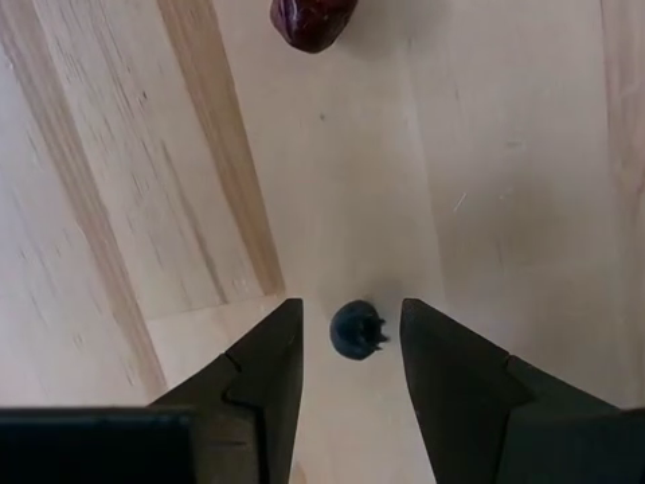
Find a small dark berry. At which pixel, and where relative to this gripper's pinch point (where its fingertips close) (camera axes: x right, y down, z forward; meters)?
(356,330), offset (0.000, 0.004, 0.007)

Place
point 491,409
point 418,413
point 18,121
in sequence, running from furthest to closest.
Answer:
point 18,121, point 418,413, point 491,409

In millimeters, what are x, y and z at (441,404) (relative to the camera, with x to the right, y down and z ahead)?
(22, 30, 81)

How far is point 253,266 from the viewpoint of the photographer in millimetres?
123

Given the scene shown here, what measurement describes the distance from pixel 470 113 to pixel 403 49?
2.3 centimetres

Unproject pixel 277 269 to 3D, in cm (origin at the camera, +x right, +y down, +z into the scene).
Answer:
(-1.3, 0.8, 12.3)

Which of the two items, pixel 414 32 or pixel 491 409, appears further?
pixel 414 32

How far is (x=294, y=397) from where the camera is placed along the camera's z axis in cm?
8.6

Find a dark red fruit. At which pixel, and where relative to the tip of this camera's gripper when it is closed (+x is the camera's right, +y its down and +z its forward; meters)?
(313, 20), offset (-0.011, -0.067, -0.017)

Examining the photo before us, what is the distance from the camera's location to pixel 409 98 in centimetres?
11.0

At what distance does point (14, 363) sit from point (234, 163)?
3.76 inches

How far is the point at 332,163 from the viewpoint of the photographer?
11.5 centimetres

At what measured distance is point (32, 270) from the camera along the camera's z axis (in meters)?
0.12

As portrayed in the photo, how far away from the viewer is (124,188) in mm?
118

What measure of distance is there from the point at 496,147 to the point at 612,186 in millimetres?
33

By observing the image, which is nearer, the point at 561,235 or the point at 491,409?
the point at 491,409

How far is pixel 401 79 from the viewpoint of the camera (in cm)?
10.9

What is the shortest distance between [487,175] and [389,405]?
7.4 centimetres

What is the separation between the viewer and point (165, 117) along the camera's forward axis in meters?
0.11
